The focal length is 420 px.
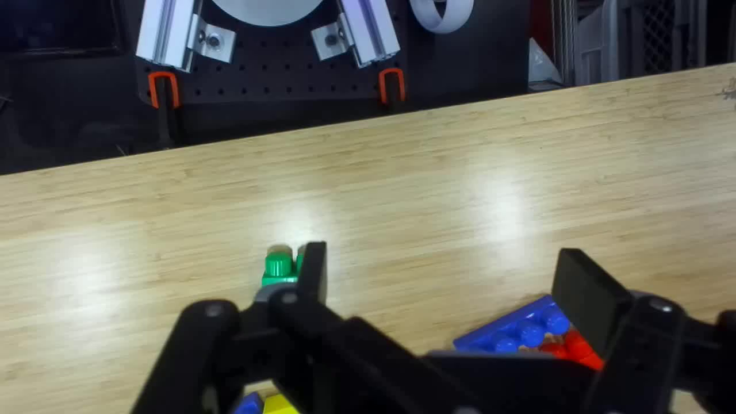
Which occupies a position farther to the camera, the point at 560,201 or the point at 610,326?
the point at 560,201

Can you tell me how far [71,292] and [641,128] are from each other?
2.090ft

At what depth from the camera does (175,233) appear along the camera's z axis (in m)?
0.435

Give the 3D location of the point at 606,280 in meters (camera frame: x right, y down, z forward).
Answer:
(0.074, 0.022, 0.131)

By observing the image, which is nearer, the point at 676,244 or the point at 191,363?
the point at 191,363

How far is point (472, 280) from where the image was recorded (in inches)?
19.05

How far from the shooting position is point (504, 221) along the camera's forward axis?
0.475 m

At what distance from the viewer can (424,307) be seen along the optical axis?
1.585 ft

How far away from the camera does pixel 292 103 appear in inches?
22.81

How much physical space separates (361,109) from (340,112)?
3.1cm

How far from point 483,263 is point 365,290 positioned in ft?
0.454

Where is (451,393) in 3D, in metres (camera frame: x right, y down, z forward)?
(0.015, 0.032, 0.073)

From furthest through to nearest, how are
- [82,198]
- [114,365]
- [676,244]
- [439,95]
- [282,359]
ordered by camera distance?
[439,95]
[676,244]
[114,365]
[82,198]
[282,359]

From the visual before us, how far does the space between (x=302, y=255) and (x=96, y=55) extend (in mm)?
423

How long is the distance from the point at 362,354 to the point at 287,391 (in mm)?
37

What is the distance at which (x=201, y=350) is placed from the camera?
9.2cm

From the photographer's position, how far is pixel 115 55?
1.919 ft

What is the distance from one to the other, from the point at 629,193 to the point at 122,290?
568 millimetres

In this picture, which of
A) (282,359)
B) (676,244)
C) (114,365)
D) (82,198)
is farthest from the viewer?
(676,244)

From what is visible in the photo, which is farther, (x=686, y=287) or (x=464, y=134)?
(x=686, y=287)

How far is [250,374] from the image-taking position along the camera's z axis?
0.113 m

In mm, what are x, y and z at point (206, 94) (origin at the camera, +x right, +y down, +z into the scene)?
(-215, -153, 564)

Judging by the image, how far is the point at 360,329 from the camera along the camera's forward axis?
95mm
